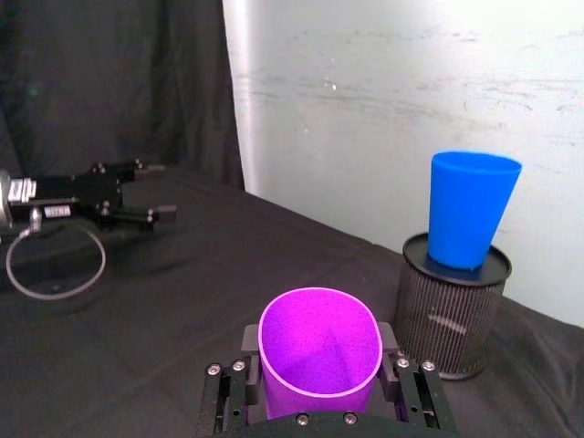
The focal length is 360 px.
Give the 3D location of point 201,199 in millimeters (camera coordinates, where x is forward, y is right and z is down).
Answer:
(678, -170, -38)

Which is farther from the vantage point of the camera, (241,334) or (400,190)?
(400,190)

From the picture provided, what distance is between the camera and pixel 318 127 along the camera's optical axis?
0.91m

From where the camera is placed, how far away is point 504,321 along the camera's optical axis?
0.36 metres

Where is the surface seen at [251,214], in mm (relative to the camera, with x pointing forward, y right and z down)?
(613, -68, -8)

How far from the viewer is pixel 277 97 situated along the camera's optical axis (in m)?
0.98

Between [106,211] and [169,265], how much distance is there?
12.8 centimetres

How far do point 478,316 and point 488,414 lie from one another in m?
0.07

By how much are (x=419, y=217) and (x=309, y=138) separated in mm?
351

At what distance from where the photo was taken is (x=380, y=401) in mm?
279

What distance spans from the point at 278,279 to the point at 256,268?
37 mm

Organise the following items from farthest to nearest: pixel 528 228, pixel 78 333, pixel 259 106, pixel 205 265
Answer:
pixel 259 106
pixel 528 228
pixel 205 265
pixel 78 333

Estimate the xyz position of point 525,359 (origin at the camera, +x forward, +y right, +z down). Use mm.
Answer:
(316, 208, 125)

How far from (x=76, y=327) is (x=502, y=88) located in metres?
0.70

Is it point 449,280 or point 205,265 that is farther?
point 205,265

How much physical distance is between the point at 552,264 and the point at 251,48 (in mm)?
879

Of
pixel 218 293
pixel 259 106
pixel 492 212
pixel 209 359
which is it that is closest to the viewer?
pixel 492 212

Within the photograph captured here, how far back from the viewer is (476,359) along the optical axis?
1.004 ft

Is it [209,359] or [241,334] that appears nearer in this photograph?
[209,359]

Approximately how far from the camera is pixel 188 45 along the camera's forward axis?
0.90m

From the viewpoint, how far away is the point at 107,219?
14.11 inches

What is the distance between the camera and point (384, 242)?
2.877 feet

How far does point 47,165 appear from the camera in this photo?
2.584ft
